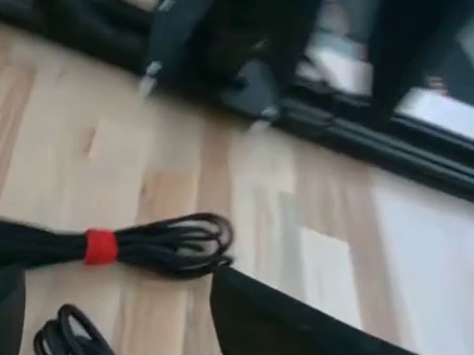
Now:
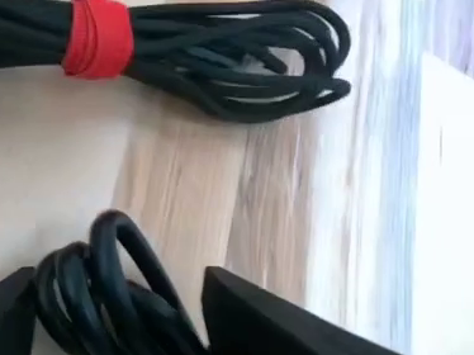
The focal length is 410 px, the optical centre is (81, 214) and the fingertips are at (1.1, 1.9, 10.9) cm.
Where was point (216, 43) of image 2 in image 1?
[159, 242]
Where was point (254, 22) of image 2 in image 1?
[182, 230]
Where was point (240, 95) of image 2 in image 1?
[178, 266]
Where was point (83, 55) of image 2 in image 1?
[93, 255]
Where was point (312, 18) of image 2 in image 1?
[205, 224]
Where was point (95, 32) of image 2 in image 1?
[98, 244]
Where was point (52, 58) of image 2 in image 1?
[80, 259]
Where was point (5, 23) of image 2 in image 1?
[58, 247]
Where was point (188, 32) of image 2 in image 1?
[147, 239]
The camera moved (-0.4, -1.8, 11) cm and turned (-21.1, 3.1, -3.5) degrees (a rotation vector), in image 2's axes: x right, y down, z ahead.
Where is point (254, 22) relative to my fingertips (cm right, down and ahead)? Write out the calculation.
Match in image 1: (182, 230)
Lens distortion: small
Without the rotation = (182, 230) rotated by (21.1, -3.1, 3.5) degrees = (167, 81)
Disparity in x = 167 - 254 = -87 px
Pixels from centre = 167 - 81 = 86 px
Depth = (focal length × move right - pixels from centre × move ahead) / disparity = (410 × (-0.4) - 86 × 11) / (-87) = (-164 - 946) / (-87) = -1110 / (-87) = 12.8 cm
Right of the camera = (x - centre x) × depth / focal length = (254 - 81) × 12.8 / 410 = 5.4 cm
Down from the camera = (y - centre y) × depth / focal length = (22 - 214) × 12.8 / 410 = -6.0 cm
From the fingertips = (right, down, depth) - fingertips = (5.4, -6.0, 12.8) - (1.1, 1.9, 10.9) = (4.3, -7.9, 1.9) cm
If I closed now, would that point be between the fingertips? no
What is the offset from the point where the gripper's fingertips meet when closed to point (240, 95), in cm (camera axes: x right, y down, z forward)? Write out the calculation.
Match in image 1: (178, 266)
Lens distortion: small
Without the rotation = (178, 266) rotated by (21.1, -3.1, 3.5) degrees = (158, 118)
Disparity in x = 158 - 240 = -82 px
Pixels from centre = 158 - 81 = 77 px
Depth = (focal length × move right - pixels from centre × move ahead) / disparity = (410 × (-0.4) - 77 × 11) / (-82) = (-164 - 847) / (-82) = -1011 / (-82) = 12.3 cm
Right of the camera = (x - centre x) × depth / focal length = (240 - 81) × 12.3 / 410 = 4.8 cm
Down from the camera = (y - centre y) × depth / focal length = (95 - 214) × 12.3 / 410 = -3.6 cm
From the fingertips = (right, down, depth) - fingertips = (4.8, -3.6, 12.3) - (1.1, 1.9, 10.9) = (3.7, -5.5, 1.4) cm
If I closed now, would that point be between the fingertips? no
